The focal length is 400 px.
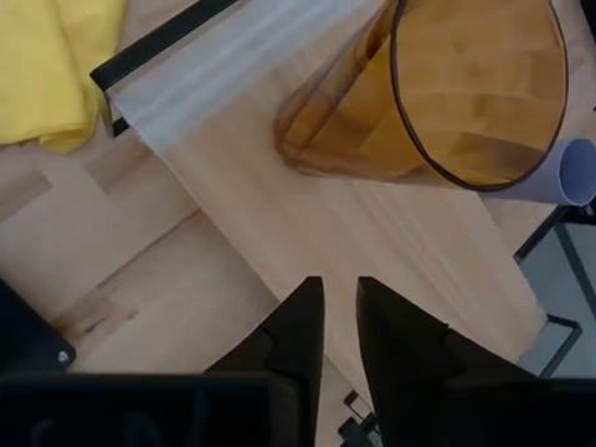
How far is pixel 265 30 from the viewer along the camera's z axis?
0.28 metres

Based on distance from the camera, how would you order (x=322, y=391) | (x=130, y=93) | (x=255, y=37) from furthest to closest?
1. (x=322, y=391)
2. (x=255, y=37)
3. (x=130, y=93)

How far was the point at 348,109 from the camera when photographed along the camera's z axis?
0.17m

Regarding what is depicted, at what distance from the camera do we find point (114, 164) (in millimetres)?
382

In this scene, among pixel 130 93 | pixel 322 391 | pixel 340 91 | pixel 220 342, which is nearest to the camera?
pixel 340 91

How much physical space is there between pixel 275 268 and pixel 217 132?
0.10 metres

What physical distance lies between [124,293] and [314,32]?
0.29 metres

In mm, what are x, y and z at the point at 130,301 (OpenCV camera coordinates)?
(-164, 76, 394)

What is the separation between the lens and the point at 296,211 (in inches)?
11.62

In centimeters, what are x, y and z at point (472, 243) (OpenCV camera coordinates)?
(16.0, 1.9, 36.5)

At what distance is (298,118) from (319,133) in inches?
1.35

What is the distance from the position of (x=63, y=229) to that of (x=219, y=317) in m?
0.17

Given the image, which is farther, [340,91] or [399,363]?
[340,91]

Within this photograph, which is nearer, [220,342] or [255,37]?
[255,37]

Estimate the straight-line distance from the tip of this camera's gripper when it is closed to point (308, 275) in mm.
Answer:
193

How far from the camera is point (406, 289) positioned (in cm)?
33.8

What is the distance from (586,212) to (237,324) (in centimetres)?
80.8

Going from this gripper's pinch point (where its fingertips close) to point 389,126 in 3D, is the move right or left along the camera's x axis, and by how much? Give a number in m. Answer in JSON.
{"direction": "right", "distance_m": 0.021}

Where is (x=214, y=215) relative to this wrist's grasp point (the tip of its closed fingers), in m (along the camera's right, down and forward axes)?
(-0.068, -0.026, 0.163)

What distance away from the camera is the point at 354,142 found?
17.3cm

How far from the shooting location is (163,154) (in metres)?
0.26

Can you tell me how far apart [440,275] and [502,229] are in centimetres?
29.3

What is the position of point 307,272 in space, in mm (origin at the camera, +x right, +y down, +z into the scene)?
(7, 37, 301)

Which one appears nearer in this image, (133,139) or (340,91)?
(340,91)

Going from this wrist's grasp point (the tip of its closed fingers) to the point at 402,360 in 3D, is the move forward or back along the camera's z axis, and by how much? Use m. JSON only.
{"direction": "back", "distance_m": 0.041}

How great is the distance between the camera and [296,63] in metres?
0.29

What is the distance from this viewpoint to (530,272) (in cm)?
201.8
